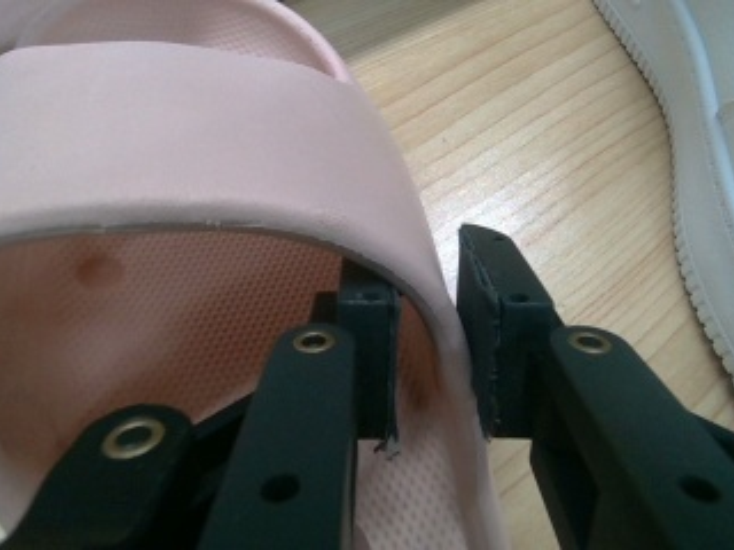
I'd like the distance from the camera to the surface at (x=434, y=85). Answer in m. 0.189
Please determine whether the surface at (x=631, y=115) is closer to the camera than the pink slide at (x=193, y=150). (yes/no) no
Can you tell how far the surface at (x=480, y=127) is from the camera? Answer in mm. 181
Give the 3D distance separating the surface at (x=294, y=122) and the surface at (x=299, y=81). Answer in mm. 14
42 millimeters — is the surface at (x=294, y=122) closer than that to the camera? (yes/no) no
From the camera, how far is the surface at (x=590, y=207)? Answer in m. 0.166
